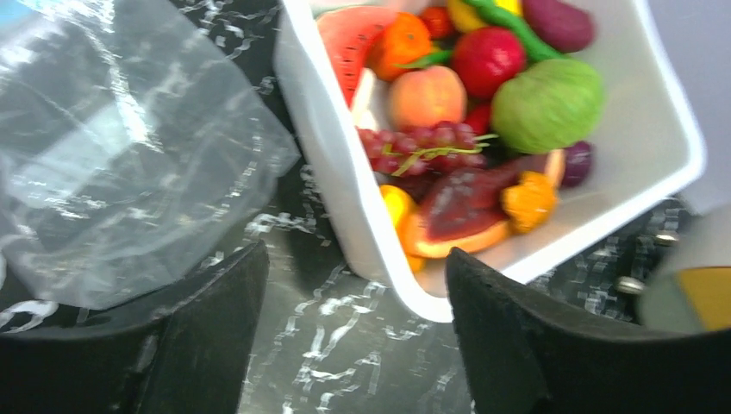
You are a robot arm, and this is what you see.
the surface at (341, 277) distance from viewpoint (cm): 38.3
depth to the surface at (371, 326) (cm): 38.7
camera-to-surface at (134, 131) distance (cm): 33.2
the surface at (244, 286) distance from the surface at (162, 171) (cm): 26.0
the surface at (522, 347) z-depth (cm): 7.8
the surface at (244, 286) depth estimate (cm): 12.4
